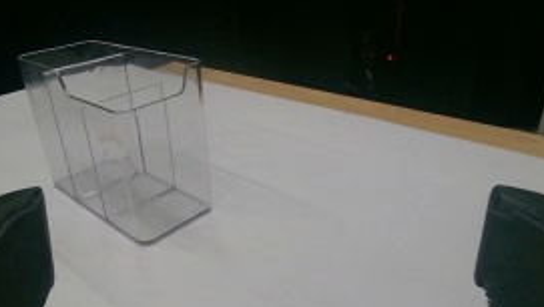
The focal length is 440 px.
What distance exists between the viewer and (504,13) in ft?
5.26

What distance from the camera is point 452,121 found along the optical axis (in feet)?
1.56

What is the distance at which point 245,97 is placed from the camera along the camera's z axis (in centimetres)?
51.1

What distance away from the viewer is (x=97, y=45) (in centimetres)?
31.7

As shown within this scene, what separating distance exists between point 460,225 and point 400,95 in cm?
202.1

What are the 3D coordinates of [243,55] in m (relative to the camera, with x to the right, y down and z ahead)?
(-0.110, -0.371, 1.667)

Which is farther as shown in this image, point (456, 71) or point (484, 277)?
point (456, 71)

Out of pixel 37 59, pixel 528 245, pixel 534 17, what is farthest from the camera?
pixel 534 17

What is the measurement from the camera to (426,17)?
1.97 metres

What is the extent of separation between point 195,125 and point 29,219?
0.633ft

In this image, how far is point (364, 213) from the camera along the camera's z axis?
0.29 meters

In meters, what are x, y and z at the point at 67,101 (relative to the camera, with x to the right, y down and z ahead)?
(-0.123, -0.032, 0.251)

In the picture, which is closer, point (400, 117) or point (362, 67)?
point (400, 117)

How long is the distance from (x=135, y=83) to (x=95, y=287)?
0.474 feet

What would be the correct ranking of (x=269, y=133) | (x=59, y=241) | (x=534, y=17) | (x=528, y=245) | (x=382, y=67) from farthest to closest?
(x=382, y=67) → (x=534, y=17) → (x=269, y=133) → (x=59, y=241) → (x=528, y=245)

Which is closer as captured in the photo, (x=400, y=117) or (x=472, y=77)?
(x=400, y=117)

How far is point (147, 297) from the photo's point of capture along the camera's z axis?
217 mm

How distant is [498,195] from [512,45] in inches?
70.78

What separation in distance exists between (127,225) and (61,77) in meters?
0.10

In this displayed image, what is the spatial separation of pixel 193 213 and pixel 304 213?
7.3 centimetres

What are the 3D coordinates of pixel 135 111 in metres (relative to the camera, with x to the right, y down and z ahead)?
(-0.071, -0.022, 0.220)

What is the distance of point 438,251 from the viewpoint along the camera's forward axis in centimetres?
25.6

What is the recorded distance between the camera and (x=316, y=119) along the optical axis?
1.453 feet
